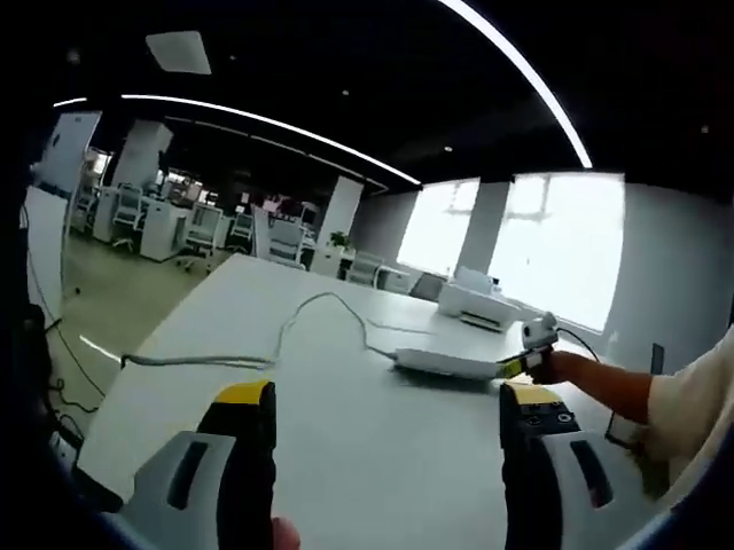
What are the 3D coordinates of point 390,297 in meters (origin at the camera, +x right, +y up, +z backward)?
(0.030, -0.111, -1.154)

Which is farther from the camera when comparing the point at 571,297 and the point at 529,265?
the point at 529,265

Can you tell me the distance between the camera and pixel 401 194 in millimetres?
5589

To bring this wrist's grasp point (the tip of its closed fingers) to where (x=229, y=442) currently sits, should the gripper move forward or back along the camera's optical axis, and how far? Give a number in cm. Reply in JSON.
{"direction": "back", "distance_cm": 6.8}

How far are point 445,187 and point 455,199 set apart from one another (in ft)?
1.596

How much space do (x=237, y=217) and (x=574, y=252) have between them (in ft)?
19.757

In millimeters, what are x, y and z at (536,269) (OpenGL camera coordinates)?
(1830, 53, -2495)

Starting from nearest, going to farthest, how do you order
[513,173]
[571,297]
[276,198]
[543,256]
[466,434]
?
[466,434], [571,297], [543,256], [513,173], [276,198]

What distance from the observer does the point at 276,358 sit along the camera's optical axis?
0.293m

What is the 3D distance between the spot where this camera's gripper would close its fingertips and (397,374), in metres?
0.276

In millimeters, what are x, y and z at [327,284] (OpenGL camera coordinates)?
(-227, -42, -946)

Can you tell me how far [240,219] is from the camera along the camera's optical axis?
15.086ft

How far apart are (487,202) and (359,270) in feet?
7.208

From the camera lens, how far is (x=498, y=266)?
117.69 inches

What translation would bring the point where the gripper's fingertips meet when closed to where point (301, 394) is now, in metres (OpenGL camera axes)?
(-0.092, -0.086, -0.114)

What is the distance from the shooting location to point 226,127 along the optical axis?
3772mm

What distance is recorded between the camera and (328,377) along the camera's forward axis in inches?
11.75

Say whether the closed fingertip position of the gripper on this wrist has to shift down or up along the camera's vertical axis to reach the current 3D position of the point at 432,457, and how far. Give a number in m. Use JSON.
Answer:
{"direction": "down", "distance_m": 0.138}

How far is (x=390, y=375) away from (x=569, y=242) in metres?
2.829

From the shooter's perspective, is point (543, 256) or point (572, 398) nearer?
point (572, 398)

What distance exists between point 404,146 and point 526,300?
300.5 centimetres

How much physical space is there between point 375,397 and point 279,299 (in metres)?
0.374

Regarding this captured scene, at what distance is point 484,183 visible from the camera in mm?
3426

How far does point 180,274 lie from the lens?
2179 millimetres

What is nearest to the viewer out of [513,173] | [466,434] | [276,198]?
[466,434]

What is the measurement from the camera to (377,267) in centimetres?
356.8
